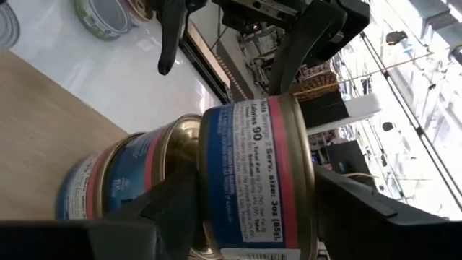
The gap between the jaw tips and the tin can @ (257, 172) is about 0.02 m.
